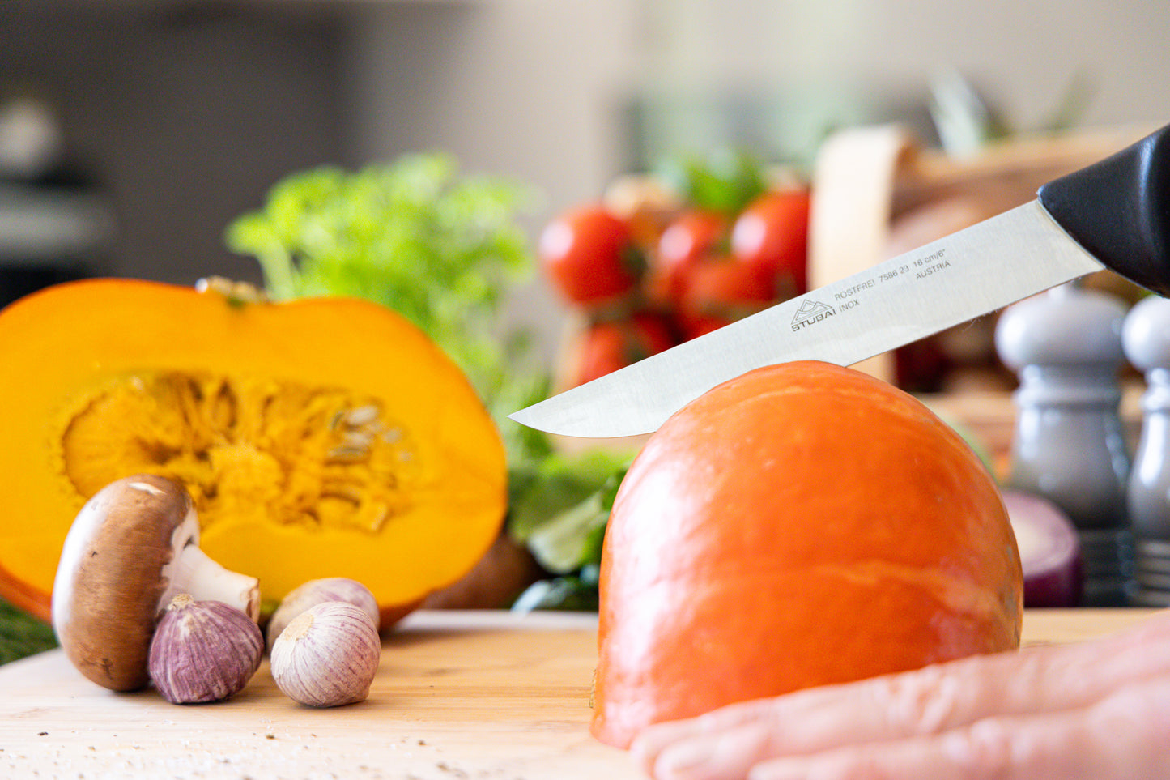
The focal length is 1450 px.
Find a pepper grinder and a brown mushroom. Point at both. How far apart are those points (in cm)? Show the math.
Pepper grinder: pixel (1073, 423), depth ≈ 62.8 cm
Brown mushroom: pixel (133, 577), depth ≈ 47.0 cm
Difference in the image plane ≈ 36.1 cm
Depth difference = 62.8 - 47.0 = 15.8 cm
Straight-line distance = √(difference in the image plane² + depth difference²) = √(36.1² + 15.8²) = 39.4 cm
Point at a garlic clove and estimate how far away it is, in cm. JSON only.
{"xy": [204, 650], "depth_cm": 47.3}
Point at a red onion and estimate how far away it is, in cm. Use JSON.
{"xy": [1046, 551], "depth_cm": 58.6}
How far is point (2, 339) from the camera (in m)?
0.532
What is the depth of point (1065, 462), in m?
0.626
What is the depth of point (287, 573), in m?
0.551
